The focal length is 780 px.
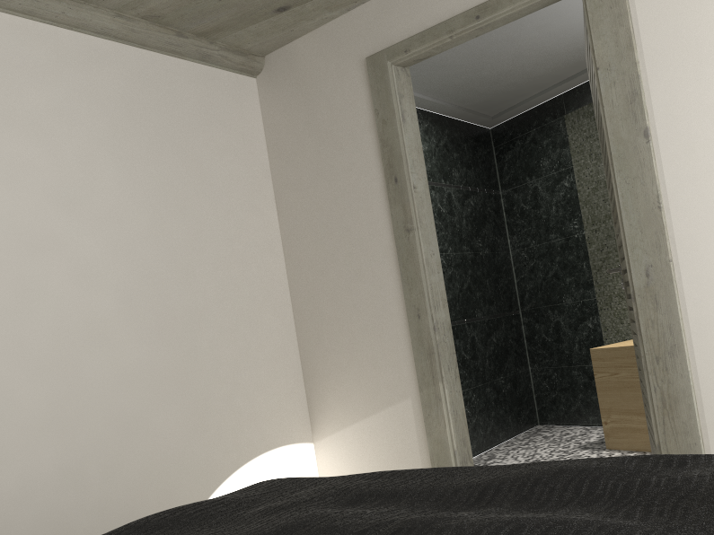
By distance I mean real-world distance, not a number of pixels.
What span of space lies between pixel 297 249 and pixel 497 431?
2711 millimetres

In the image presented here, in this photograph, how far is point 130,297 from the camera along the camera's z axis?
154 inches

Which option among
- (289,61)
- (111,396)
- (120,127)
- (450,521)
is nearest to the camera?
(450,521)

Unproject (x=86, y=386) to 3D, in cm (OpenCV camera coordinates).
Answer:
(-115, 52, 365)

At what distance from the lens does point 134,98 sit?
414 cm

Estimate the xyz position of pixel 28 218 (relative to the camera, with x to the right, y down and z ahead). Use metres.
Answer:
(-1.35, -0.20, 3.60)

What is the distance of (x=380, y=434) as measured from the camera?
4.27 m

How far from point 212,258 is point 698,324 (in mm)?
2531

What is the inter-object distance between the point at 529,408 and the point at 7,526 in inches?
184

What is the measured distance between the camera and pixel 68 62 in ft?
12.8

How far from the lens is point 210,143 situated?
448 centimetres

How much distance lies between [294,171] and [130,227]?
1.04m

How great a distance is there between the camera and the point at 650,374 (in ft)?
10.0

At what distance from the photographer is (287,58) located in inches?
183

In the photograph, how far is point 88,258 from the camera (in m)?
3.78

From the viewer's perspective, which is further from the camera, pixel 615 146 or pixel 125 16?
pixel 125 16

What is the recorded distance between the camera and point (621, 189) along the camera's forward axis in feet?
10.2

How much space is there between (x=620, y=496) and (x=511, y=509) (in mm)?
187

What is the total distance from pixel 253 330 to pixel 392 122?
4.52 ft

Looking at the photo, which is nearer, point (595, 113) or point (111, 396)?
point (111, 396)

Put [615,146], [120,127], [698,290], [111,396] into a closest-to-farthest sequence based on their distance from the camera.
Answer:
[698,290]
[615,146]
[111,396]
[120,127]

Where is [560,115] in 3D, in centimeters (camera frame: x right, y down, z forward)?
(168, -127, 639)
